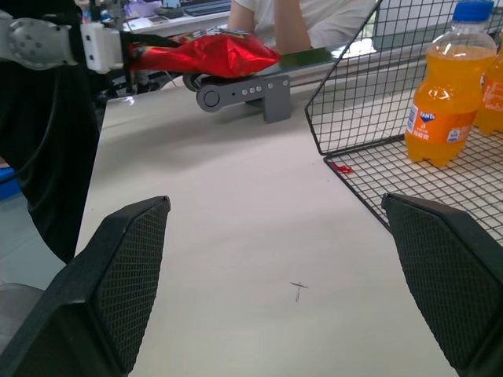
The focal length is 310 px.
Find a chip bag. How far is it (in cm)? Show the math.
Location: (221, 53)
Edges: (138, 45), (279, 58)
Span in the image = sqrt((279 - 138)^2 + (58 - 45)^2) = 142 px
Actual span: about 19.0 cm
Distance = focal length * actual span / span in the image = 310 * 19.0 / 142 = 41.5 cm
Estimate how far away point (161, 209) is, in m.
0.092
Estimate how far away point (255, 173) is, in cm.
37.7
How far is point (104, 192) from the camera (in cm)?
37.8
